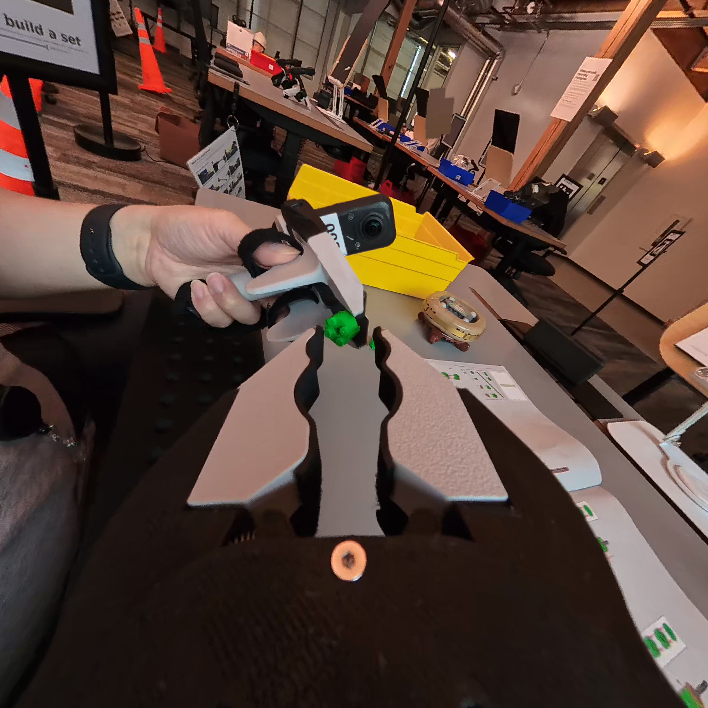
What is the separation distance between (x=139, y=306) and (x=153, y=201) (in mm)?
1990

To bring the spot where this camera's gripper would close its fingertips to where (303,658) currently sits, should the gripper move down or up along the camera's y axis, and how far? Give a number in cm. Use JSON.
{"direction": "down", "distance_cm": 5.4}

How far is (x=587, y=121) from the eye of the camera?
15.721 feet

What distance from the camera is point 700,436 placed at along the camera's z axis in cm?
244.3

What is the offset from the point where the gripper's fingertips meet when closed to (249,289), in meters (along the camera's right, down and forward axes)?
(-0.059, -0.024, 0.018)

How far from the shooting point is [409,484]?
0.069 m

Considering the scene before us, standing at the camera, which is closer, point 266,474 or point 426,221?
point 266,474

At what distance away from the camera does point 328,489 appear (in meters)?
0.230

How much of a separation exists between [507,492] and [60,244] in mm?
322

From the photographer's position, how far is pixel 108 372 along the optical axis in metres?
0.330

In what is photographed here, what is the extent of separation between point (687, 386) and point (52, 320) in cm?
504.5

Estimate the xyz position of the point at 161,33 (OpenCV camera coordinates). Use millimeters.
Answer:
(-3138, -5216, 4838)

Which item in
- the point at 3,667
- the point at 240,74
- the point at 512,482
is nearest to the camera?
the point at 512,482

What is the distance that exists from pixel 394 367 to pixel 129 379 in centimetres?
20.6

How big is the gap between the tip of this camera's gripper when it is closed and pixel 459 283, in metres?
0.631

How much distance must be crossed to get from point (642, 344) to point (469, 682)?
213.12 inches

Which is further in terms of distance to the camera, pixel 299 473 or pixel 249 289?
pixel 249 289

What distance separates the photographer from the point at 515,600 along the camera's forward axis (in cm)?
4.5

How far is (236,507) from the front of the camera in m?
0.062

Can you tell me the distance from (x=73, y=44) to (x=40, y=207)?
0.492 m

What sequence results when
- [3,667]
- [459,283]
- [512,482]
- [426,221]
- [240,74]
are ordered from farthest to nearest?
[240,74]
[459,283]
[426,221]
[3,667]
[512,482]

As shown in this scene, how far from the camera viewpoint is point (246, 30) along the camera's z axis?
289.3 centimetres

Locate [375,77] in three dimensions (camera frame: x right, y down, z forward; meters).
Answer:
(0.273, -3.490, 3.755)

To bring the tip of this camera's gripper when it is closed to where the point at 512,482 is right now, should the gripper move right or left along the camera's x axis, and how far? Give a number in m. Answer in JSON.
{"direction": "right", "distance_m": 0.037}

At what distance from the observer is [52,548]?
0.170 meters

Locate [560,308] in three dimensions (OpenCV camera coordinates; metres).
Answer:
(2.601, -0.573, 3.738)

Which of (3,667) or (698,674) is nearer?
(3,667)
